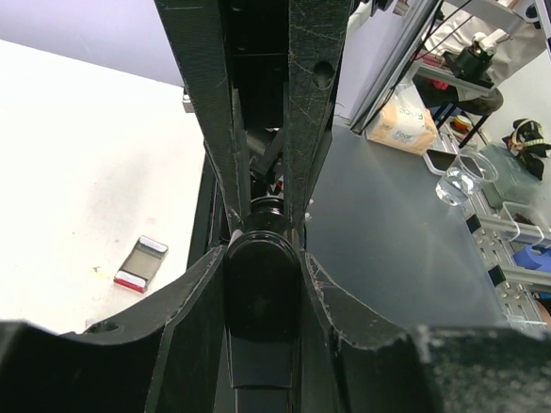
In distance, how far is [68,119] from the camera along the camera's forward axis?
583 mm

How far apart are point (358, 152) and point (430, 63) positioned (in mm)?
687

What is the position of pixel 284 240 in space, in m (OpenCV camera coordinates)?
(0.003, 0.012, 0.133)

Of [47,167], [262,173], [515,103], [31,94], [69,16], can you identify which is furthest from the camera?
[515,103]

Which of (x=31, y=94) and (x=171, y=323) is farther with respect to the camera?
(x=31, y=94)

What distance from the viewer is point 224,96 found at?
0.461 feet

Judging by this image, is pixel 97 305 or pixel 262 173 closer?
pixel 97 305

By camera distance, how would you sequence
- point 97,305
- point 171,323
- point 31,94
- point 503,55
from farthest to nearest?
1. point 503,55
2. point 31,94
3. point 97,305
4. point 171,323

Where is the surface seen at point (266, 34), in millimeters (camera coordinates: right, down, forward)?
(-4, -66, 143)

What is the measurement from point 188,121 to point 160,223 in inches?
9.19

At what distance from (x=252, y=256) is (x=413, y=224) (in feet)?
2.050

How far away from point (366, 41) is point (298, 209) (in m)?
0.670

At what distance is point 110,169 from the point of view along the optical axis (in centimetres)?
54.7

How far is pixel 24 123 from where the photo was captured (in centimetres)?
55.0

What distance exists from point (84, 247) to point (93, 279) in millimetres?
47

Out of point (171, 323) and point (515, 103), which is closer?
point (171, 323)

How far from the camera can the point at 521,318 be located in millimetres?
622

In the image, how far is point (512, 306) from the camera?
0.637 m

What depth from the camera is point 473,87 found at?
1297 mm

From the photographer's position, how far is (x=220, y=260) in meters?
0.128

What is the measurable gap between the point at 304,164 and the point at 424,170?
73.9cm

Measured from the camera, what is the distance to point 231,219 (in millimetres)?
158

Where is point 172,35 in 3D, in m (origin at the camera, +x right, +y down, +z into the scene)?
(-0.036, -0.059, 0.129)
